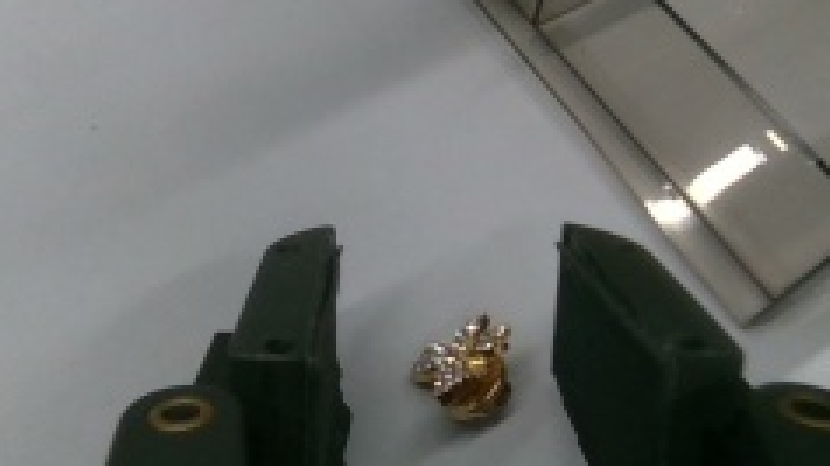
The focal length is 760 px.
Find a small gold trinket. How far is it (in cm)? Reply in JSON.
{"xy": [464, 366], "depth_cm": 11.2}
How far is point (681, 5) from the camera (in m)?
0.15
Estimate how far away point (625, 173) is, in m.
0.13
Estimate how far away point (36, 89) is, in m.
0.14
